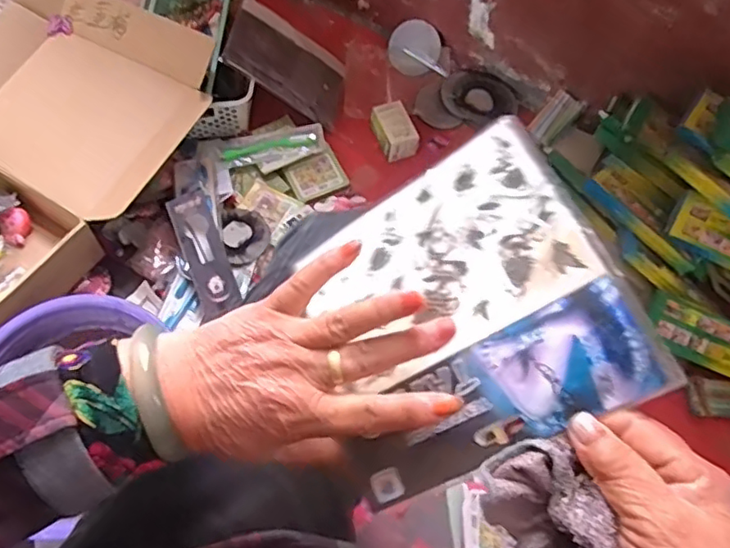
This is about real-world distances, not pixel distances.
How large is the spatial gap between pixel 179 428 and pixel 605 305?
0.717 ft

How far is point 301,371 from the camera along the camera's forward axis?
306 mm

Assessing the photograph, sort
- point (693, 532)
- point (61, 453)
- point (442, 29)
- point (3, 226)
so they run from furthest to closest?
point (442, 29), point (3, 226), point (61, 453), point (693, 532)

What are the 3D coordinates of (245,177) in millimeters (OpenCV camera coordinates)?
(-195, -157, 973)

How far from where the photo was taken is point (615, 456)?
0.907 feet

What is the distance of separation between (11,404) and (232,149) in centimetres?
74.8

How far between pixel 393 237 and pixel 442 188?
0.041 m

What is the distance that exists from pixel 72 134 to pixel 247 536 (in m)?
0.828

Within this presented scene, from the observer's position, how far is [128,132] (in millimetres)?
986

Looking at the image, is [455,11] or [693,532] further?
[455,11]

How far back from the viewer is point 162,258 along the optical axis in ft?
2.890

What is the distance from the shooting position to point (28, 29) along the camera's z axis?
37.25 inches

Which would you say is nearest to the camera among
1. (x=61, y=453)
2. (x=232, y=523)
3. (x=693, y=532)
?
(x=693, y=532)

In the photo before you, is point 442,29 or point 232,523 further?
point 442,29

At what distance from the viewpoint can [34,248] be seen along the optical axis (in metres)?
0.913

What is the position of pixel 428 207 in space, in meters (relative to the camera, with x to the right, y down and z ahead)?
(0.037, -0.039, 0.365)

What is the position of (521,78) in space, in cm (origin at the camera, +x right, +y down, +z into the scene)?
(27.0, -33.9, 107.8)

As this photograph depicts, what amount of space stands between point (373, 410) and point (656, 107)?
2.792ft

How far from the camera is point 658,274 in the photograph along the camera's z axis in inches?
34.42

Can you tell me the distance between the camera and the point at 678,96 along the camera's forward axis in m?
0.942

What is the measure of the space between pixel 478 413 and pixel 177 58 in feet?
2.876

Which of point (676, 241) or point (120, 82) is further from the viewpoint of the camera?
point (120, 82)

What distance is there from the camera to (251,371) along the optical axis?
12.10 inches
